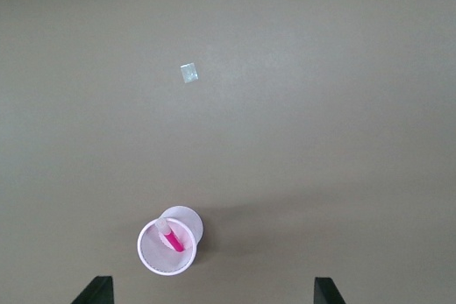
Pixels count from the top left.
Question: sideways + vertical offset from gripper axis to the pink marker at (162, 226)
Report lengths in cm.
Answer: 10cm left / 7cm down

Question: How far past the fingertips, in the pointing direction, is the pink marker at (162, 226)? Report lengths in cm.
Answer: 34cm

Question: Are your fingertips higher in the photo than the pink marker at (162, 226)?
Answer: no

